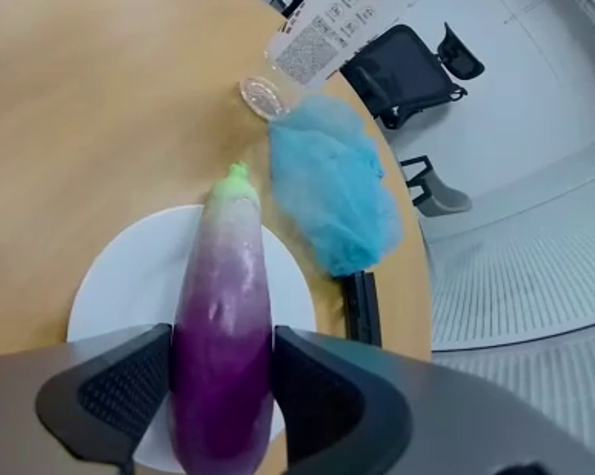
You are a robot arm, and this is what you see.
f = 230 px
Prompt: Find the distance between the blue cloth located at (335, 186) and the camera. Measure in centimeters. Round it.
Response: 19 centimeters

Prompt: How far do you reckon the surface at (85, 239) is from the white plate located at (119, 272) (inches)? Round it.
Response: 1 inch

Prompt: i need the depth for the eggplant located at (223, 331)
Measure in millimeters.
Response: 83 millimeters

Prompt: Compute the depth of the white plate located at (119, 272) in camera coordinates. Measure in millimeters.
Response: 94 millimeters

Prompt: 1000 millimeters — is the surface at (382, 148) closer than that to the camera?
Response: yes

